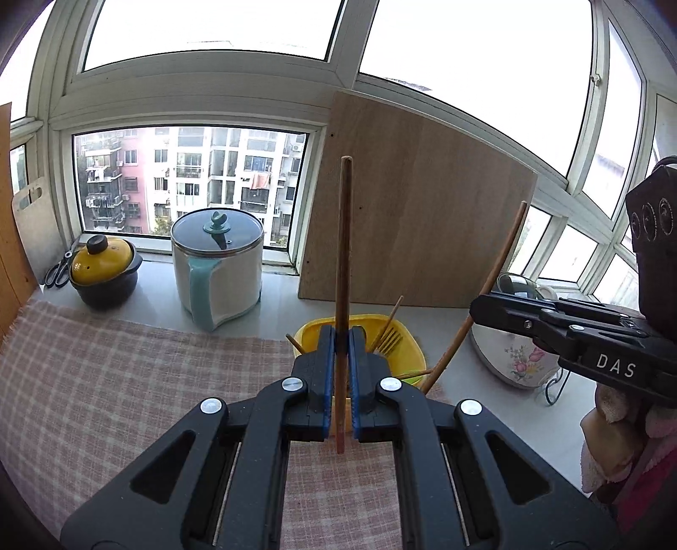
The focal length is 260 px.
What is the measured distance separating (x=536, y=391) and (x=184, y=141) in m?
0.965

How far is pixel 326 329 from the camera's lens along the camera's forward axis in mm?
114

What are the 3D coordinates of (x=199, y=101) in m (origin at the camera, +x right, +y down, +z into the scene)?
(-0.252, -0.298, 0.348)

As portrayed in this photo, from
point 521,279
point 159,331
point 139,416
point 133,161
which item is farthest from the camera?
point 521,279

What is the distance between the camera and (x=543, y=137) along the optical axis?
56.4cm

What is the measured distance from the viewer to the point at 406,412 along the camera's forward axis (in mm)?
64

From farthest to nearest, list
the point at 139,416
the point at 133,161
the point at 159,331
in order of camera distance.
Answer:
the point at 133,161, the point at 159,331, the point at 139,416

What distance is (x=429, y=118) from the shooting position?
0.419 metres

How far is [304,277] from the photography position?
519mm

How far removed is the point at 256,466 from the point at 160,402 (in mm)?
353

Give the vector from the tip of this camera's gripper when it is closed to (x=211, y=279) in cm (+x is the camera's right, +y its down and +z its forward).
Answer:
(-18.7, -1.6, 21.8)

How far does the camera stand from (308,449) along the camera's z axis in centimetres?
28.1

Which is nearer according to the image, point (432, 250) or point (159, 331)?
point (159, 331)

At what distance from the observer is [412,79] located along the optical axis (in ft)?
1.480

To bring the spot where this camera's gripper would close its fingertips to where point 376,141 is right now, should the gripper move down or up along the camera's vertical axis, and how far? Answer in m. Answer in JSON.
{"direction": "up", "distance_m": 0.259}

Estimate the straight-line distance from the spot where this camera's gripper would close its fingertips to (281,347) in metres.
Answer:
0.318

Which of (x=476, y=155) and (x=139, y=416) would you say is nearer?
(x=139, y=416)

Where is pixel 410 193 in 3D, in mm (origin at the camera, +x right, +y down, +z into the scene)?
(137, -143, 479)

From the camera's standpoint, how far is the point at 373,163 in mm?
442

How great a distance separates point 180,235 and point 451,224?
20.80 inches

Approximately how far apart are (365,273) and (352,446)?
0.338 meters

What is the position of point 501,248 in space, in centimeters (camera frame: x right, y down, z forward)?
(41.9, -4.7, 58.3)

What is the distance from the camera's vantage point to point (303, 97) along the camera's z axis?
38.6 centimetres

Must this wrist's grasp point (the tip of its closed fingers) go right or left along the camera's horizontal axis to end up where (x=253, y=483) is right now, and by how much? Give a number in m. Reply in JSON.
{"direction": "left", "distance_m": 0.019}

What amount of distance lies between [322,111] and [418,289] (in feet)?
1.417

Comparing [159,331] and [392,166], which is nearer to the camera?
[159,331]

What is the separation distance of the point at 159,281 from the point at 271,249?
282 mm
